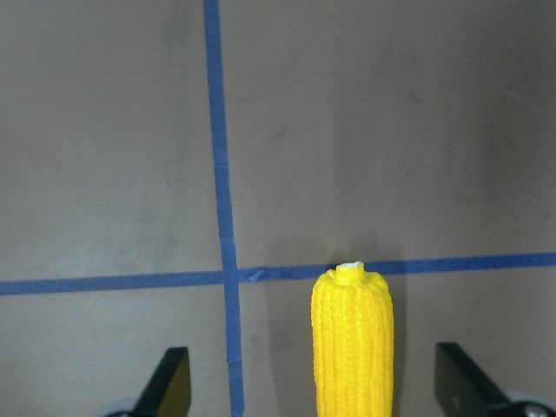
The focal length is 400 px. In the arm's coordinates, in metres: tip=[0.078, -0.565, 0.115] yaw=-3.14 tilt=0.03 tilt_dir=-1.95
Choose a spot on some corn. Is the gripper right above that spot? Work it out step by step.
Corn: pixel (352, 316)
Going straight down, the gripper lands at: (296, 280)
Gap right in the image ≈ 0.030 m
Gap up in the image ≈ -0.011 m
Image right, in the arm's axes = (cos(yaw), sin(yaw)) = (cos(-3.14), sin(-3.14)) = (-1.000, -0.002)
Image up, in the arm's axes = (-sin(yaw), cos(yaw)) = (0.002, -1.000)
Move = gap right · image right + gap up · image up = 0.030 · (-1.000, -0.002) + (-0.011) · (0.002, -1.000) = (-0.030, 0.011) m
New position = tip + move = (0.078, -0.565) + (-0.030, 0.011) = (0.048, -0.554) m
Distance to move = √((-0.030)² + 0.011²) = 0.032 m
Lined up (within 0.02 m)? 0.032 ≥ 0.02, so no
